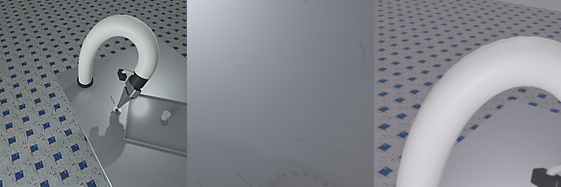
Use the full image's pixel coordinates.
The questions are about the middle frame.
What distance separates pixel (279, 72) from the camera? approximately 22.4 centimeters
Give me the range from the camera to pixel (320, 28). approximately 22.5 centimeters
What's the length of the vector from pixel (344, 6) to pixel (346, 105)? approximately 5.2 centimeters
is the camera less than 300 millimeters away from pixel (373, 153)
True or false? true
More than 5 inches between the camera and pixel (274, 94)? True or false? true
